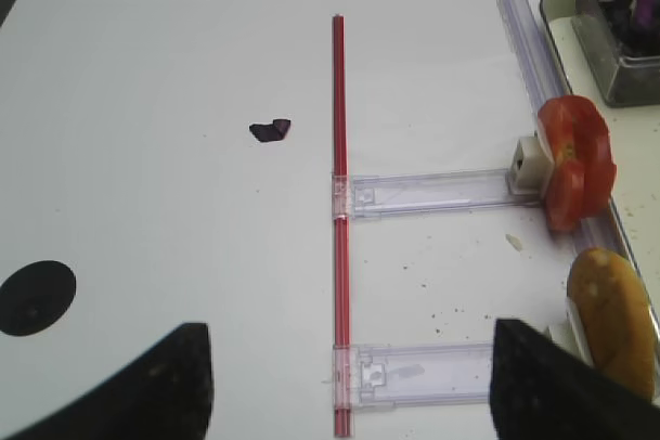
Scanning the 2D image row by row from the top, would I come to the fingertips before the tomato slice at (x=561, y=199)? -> no
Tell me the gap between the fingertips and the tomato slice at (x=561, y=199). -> about 27 cm
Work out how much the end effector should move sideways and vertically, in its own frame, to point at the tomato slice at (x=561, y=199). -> right: 14 cm, then down: 3 cm
